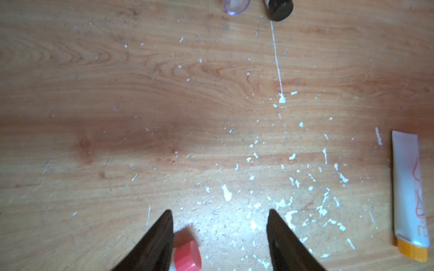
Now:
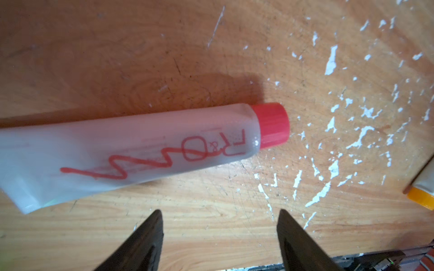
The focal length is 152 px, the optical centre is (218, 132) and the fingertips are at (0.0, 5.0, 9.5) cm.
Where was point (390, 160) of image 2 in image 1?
[340, 224]
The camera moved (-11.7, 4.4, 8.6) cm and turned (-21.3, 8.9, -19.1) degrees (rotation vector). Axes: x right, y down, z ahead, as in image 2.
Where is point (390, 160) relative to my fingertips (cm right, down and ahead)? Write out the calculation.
Match in image 1: (340, 224)
Lens distortion: small
With the camera's turn undone = (340, 224) rotated by (21.3, -8.9, 19.1) degrees = (271, 177)
Disparity in x = 271 - 390 = -119 px
Pixels from centre = 271 - 218 = 53 px
Depth = (focal length × move right - pixels from centre × move ahead) / disparity = (152 × (-11.7) - 53 × 8.6) / (-119) = (-1778.4 - 455.8) / (-119) = -2234.2 / (-119) = 18.8 cm
Right of the camera ≈ 21.4 cm
Down from the camera ≈ 3.3 cm
From the fingertips = (right, down, depth) - fingertips = (21.4, 3.3, 18.8) - (0.0, 5.0, 9.5) = (21.4, -1.7, 9.3) cm
Would closing now pinch that exact spot? no
